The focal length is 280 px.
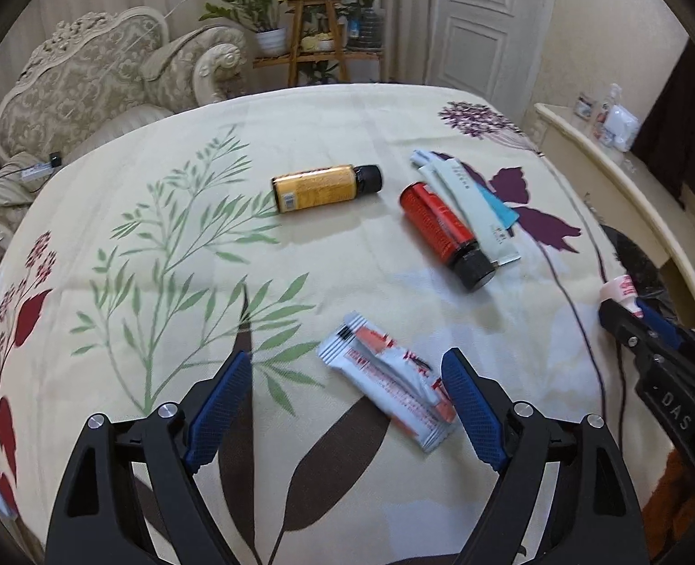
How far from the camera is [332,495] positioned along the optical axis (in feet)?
0.309

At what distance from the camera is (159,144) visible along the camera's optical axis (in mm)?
249

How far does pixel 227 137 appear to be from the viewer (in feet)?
0.785

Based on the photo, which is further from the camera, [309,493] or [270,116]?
[270,116]

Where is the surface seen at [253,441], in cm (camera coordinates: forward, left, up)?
(10.6, 4.2, -7.1)

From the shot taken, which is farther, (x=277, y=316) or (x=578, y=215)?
(x=578, y=215)

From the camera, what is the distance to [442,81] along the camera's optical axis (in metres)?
1.545

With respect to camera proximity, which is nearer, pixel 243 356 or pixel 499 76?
pixel 243 356

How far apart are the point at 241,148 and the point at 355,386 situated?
224mm

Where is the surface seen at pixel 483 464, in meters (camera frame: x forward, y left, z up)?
(0.098, -0.062, -0.084)

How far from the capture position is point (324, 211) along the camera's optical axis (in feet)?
0.582

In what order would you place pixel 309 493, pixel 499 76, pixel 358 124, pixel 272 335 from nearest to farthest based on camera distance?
pixel 309 493 → pixel 272 335 → pixel 358 124 → pixel 499 76

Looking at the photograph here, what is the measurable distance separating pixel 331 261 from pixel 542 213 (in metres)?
0.170

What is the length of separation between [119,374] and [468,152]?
0.312m

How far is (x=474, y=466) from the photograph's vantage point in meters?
0.098

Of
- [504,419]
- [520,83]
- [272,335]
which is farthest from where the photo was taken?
[520,83]

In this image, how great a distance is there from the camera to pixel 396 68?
1618 millimetres

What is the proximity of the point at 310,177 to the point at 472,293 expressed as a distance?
0.117 meters

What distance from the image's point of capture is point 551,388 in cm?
11.4

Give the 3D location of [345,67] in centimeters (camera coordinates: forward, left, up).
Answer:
(98.0, 0.8, 95.2)

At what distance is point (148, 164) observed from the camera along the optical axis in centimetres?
22.6

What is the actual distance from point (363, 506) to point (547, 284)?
0.531 feet

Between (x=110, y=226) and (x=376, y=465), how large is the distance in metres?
0.266
